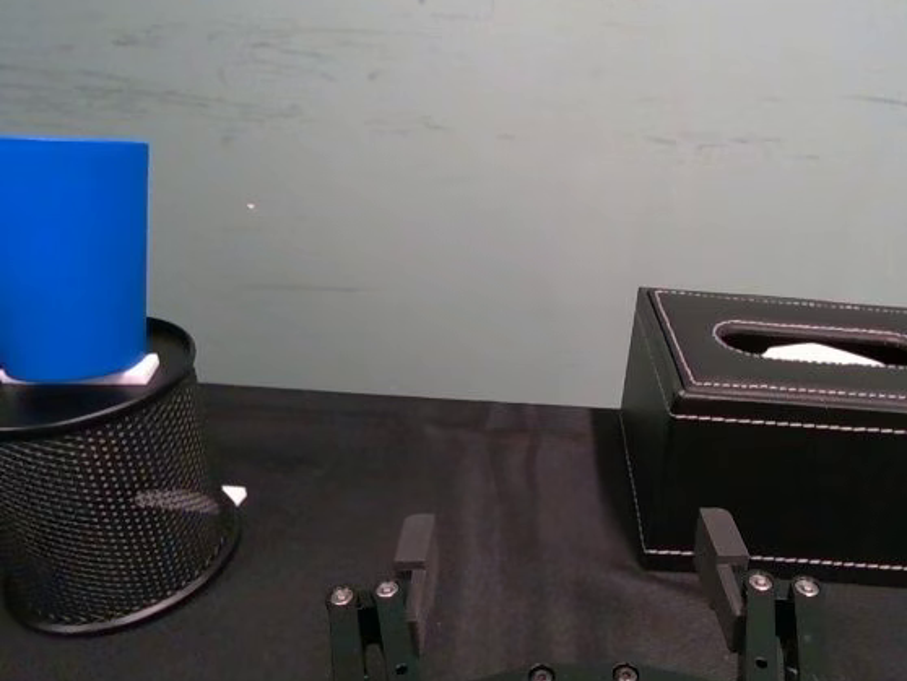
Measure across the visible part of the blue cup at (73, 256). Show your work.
Actual span ~ 8.1 cm
Edges: (73, 138), (73, 379)
Span in pixels = 379 - 138 = 241 px
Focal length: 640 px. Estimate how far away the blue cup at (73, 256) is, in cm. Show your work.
Depth = focal length * actual span / span in pixels = 640 * 8.1 / 241 = 21.5 cm
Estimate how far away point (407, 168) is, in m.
0.66
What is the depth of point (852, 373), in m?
0.28
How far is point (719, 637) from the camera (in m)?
0.26
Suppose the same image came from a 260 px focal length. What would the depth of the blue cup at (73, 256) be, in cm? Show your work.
Depth = focal length * actual span / span in pixels = 260 * 8.1 / 241 = 8.7 cm
